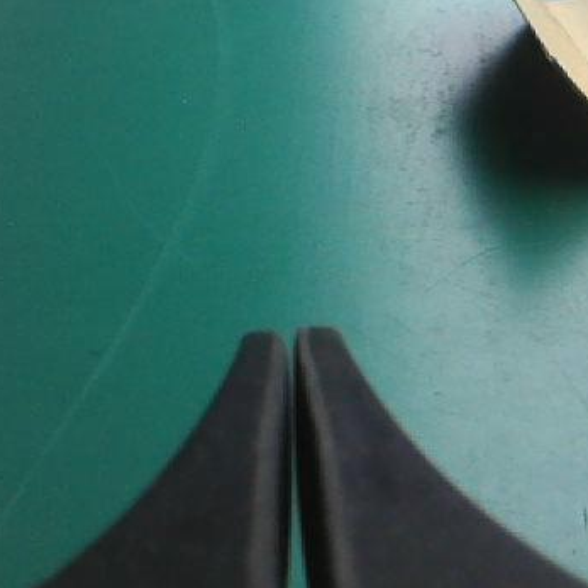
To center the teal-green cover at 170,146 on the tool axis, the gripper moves 58 mm left and 75 mm down.
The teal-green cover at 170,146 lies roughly 338 mm from the fingertips.
